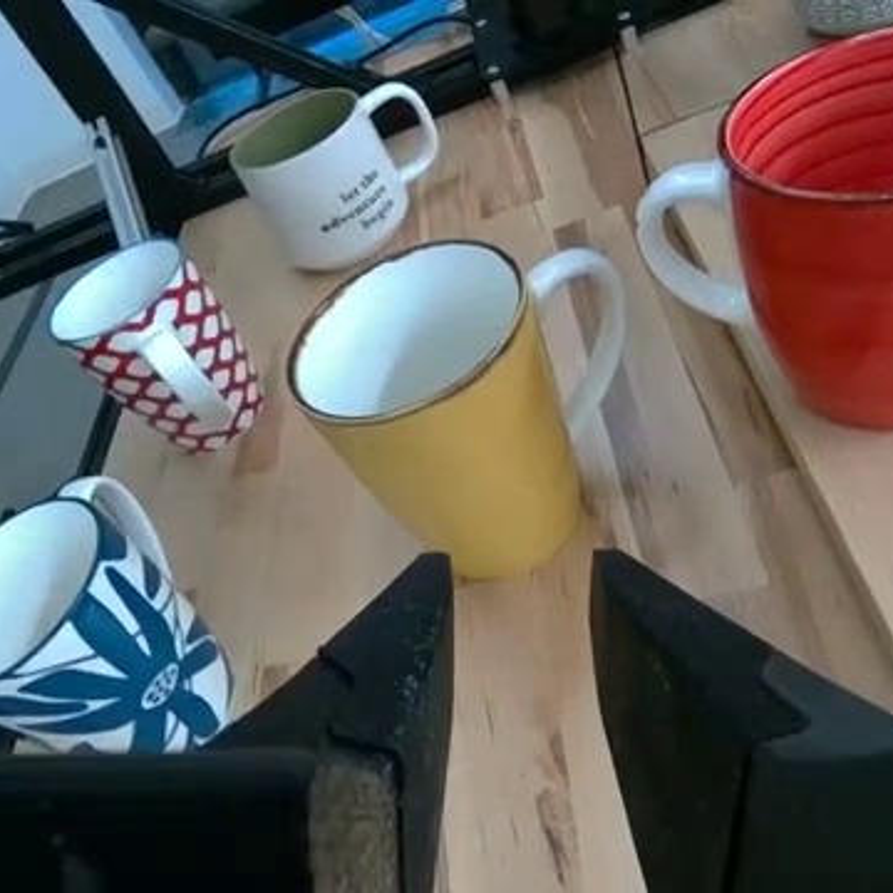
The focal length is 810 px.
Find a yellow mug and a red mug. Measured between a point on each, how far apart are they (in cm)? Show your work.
Yellow mug: pixel (447, 301), depth ≈ 32.1 cm
Red mug: pixel (857, 212), depth ≈ 20.2 cm
Offset across the image ≈ 10.3 cm
Depth offset = 32.1 − 20.2 = 11.9 cm
Total distance = √(offset across the image² + depth offset²) = √(10.3² + 11.9²) = 15.7 cm
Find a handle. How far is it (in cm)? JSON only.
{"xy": [695, 182], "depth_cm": 25.2}
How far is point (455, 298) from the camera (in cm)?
31.9
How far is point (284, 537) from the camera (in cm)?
41.6
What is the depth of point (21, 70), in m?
3.159
